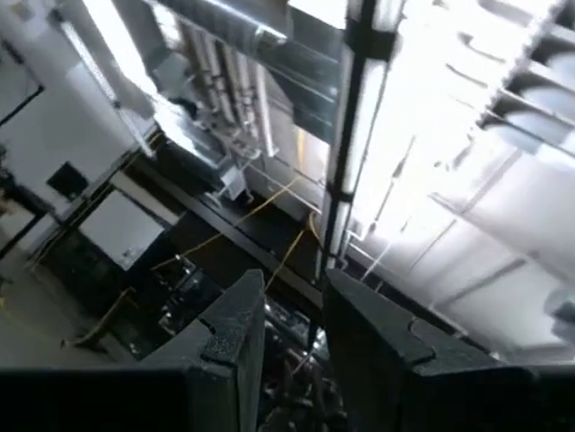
The range from the camera to the spot at pixel <477, 150> is 2.58 m.
The segment joining the spot at pixel <314, 197> and the spot at pixel <260, 179> has a length of 0.84 m.
The distance of the spot at pixel <85, 269> from the spot at pixel <165, 21> is about 2.98 m.
Of the spot at pixel <260, 179> and the spot at pixel <140, 310>, the one farther from the camera is the spot at pixel <260, 179>.
